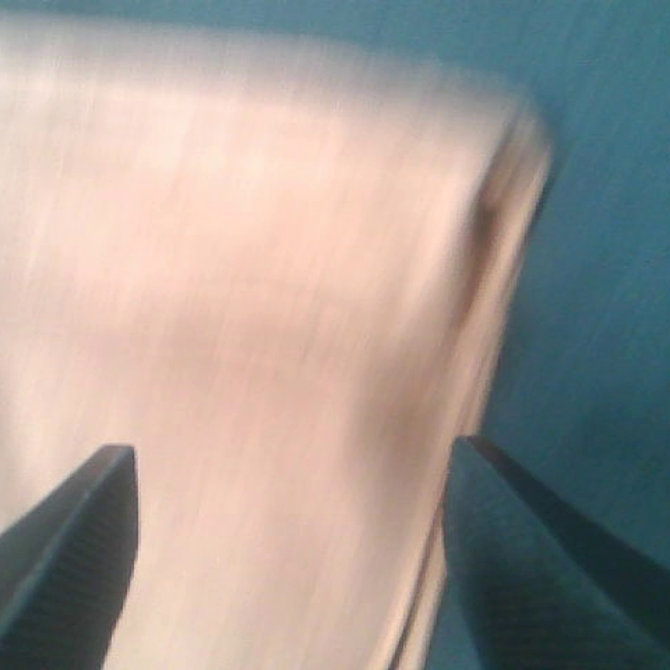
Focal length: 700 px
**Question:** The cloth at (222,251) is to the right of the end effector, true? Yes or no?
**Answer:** no

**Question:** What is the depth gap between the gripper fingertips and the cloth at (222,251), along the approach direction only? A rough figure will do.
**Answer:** 9 centimeters ahead.

